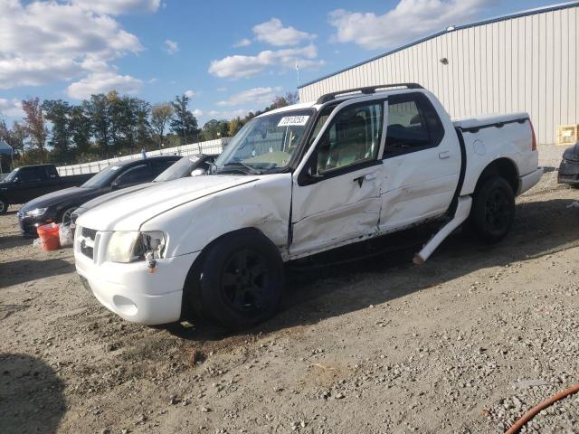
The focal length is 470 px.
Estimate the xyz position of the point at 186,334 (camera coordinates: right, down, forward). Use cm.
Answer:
(-88, 101, 402)

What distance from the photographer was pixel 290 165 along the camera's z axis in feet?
14.0

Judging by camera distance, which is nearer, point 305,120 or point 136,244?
point 136,244

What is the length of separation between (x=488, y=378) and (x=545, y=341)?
68cm

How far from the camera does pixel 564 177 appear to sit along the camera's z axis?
8266 mm

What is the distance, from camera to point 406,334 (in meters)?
3.56

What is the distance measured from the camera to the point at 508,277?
15.1ft

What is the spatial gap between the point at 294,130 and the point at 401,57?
63.2ft

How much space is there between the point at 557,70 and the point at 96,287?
1774 centimetres

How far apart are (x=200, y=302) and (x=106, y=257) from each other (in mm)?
834

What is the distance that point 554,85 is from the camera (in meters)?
16.7

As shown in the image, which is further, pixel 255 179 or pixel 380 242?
pixel 380 242

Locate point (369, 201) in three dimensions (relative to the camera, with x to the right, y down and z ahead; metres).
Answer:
(0.79, -0.16, 4.63)

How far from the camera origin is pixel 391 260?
18.4 ft

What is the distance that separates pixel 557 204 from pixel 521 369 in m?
5.67

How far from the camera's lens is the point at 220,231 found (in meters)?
3.77

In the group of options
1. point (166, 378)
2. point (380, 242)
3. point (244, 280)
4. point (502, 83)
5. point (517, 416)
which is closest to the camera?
point (517, 416)

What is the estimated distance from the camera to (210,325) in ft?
13.2

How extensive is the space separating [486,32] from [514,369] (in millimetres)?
18428

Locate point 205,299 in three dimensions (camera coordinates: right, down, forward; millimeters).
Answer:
(-649, 642, 3635)

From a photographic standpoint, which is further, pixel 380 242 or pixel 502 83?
pixel 502 83

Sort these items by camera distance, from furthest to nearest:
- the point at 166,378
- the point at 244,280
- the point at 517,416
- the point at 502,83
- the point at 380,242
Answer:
the point at 502,83 > the point at 380,242 > the point at 244,280 > the point at 166,378 > the point at 517,416

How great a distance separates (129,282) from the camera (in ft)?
11.6
